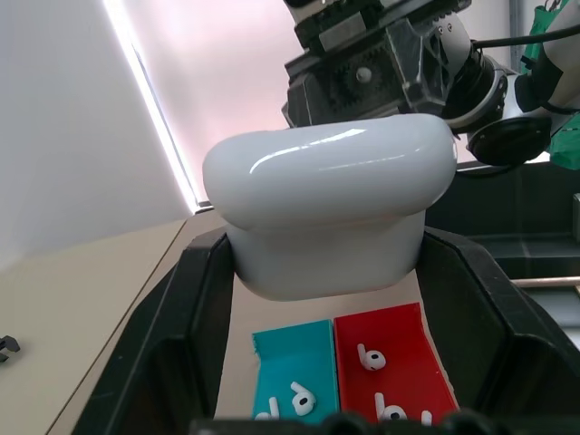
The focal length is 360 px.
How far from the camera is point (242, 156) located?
0.234ft

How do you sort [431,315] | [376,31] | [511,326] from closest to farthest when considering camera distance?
[511,326], [431,315], [376,31]

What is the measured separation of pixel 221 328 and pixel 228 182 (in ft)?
0.115

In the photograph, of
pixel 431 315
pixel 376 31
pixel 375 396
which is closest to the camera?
pixel 431 315

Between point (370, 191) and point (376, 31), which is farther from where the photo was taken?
point (376, 31)

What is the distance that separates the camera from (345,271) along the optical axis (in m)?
0.093

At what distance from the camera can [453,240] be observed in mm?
82

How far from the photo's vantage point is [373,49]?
0.135 m

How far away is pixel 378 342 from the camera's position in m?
0.296

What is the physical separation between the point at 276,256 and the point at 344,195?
26mm

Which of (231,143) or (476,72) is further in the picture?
(476,72)

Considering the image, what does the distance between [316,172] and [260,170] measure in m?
0.011

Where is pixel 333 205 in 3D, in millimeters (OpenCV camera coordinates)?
(9, -3, 74)

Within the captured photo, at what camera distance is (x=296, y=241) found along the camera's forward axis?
0.087 m

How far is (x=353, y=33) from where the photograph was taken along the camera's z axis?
5.47 inches

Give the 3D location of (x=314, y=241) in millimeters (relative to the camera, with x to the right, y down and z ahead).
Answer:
(6, 5, 87)

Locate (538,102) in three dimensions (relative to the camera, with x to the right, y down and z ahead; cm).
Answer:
(20.4, -9.7, 28.9)

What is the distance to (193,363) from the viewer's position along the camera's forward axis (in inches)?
2.47

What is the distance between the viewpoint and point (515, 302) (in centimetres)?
6.4

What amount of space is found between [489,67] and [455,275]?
0.904ft

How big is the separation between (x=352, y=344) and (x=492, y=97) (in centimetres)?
23.3

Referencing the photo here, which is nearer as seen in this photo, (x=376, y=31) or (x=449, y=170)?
(x=449, y=170)

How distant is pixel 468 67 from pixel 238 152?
0.271 m
